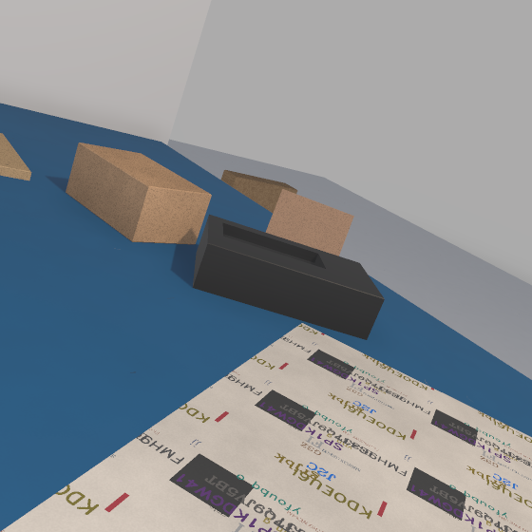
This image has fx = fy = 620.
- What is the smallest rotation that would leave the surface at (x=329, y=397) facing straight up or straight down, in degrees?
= 0
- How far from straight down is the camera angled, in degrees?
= 74
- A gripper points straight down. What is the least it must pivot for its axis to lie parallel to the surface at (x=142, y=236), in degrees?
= 0
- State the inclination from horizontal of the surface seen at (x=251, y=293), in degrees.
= 90
